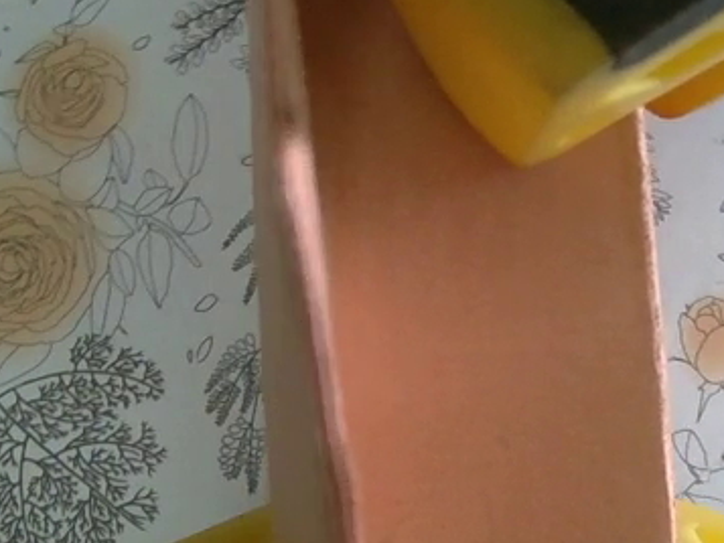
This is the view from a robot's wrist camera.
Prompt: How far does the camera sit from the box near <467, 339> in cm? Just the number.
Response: 6.9

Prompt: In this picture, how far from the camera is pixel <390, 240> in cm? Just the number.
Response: 6.8

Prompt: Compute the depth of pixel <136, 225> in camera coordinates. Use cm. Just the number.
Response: 19.1

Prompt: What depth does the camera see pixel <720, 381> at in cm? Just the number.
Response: 16.8

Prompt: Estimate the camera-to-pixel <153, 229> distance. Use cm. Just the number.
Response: 19.0

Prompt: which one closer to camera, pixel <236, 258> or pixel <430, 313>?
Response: pixel <430, 313>

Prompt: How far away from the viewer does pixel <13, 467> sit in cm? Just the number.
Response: 18.5

